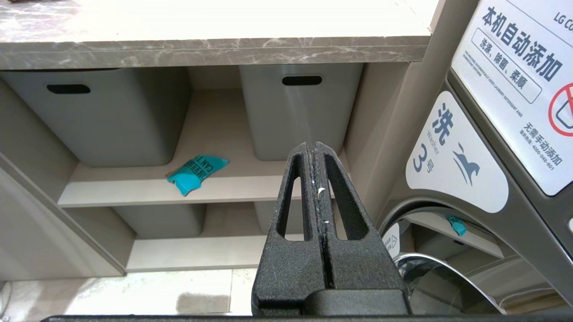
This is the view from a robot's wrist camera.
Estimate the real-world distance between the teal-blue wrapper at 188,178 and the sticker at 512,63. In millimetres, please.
648 mm
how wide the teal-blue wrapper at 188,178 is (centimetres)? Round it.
6 cm
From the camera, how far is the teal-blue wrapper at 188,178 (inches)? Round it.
28 in
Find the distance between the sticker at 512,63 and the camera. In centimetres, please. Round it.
24 cm
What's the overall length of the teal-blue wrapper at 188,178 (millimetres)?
123 mm
